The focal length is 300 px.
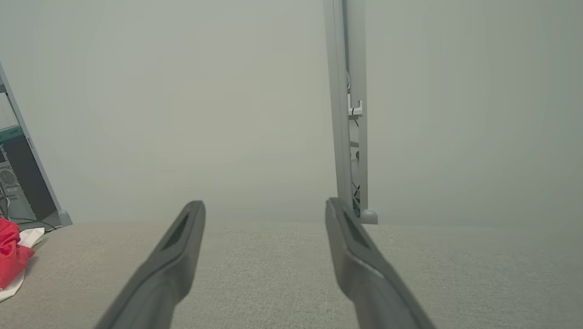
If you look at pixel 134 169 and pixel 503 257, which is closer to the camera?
pixel 503 257

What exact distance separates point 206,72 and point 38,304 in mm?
555

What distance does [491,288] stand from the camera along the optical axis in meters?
0.298

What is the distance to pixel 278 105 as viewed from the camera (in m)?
0.694

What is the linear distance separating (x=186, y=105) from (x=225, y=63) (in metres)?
0.151

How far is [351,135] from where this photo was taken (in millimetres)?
692

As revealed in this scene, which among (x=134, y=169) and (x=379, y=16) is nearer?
(x=379, y=16)

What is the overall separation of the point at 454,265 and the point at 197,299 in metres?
0.281

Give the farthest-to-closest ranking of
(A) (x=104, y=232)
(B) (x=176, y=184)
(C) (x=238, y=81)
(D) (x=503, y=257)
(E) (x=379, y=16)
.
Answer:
1. (B) (x=176, y=184)
2. (C) (x=238, y=81)
3. (E) (x=379, y=16)
4. (A) (x=104, y=232)
5. (D) (x=503, y=257)

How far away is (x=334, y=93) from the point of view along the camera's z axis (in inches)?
26.18

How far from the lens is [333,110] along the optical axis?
0.675m

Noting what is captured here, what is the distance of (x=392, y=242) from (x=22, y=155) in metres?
1.798

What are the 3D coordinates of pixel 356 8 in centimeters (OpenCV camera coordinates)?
(12.4, -30.3, 61.2)

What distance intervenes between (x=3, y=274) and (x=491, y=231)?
650 mm

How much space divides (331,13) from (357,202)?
419 mm

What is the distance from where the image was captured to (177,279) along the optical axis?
2.96 inches

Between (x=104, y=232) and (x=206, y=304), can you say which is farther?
(x=104, y=232)

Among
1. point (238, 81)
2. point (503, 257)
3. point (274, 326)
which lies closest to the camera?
point (274, 326)

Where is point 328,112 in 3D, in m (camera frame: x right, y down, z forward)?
(0.079, -0.115, 0.677)

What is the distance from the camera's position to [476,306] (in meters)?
0.275

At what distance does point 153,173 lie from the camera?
32.39 inches

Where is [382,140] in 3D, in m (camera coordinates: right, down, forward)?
(0.194, -0.053, 0.677)

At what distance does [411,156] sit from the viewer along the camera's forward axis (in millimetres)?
672
